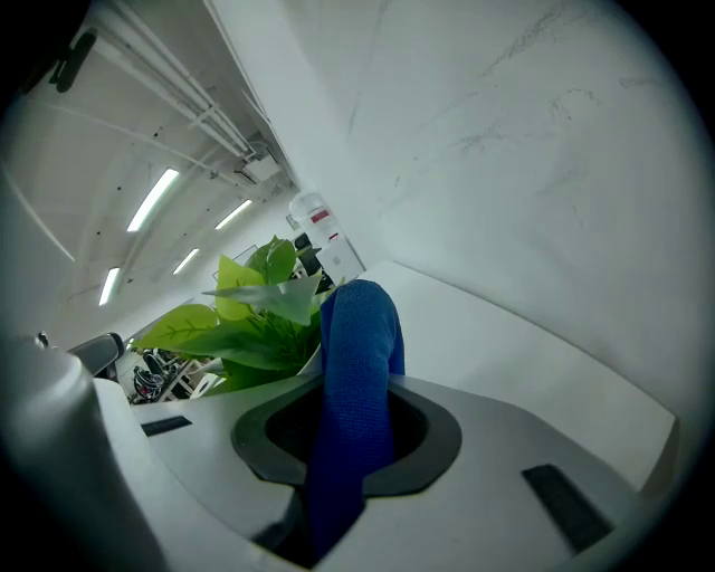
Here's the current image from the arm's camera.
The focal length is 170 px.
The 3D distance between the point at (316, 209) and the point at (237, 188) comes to 3.94m.
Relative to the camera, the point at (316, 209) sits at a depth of 1.29m.
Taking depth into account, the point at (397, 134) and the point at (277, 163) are 4.24m apart.
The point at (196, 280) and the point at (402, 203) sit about 6.73m from each other.
